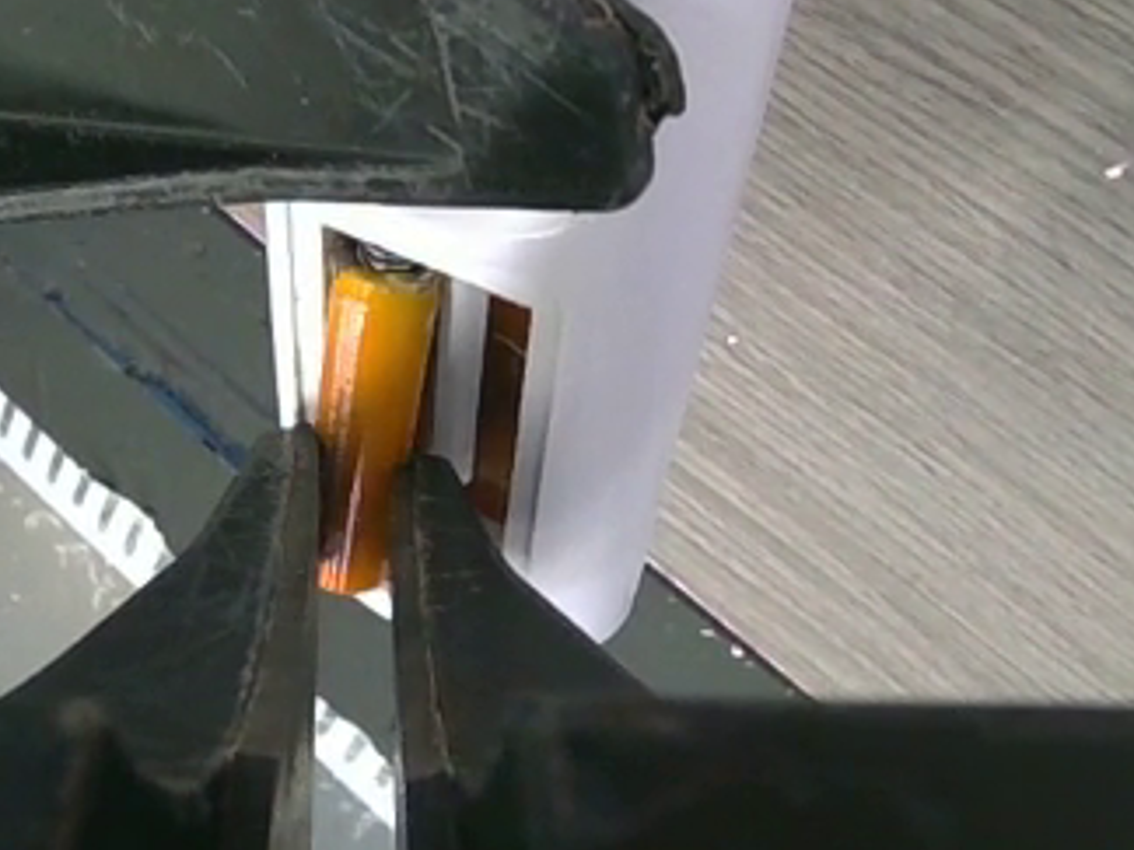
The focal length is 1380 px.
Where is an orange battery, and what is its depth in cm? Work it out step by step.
Position in the image: (383, 309)
Endpoints: (315, 417), (415, 431)
Size in pixels = sqrt((415 - 315)**2 + (431 - 417)**2) = 101 px
Real size ~ 1.0 cm
Distance = focal length * real size / size in pixels = 1380 * 1.0 / 101 = 13.7 cm
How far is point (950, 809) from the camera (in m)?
0.033
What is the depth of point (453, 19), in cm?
8.8
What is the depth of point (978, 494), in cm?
26.0
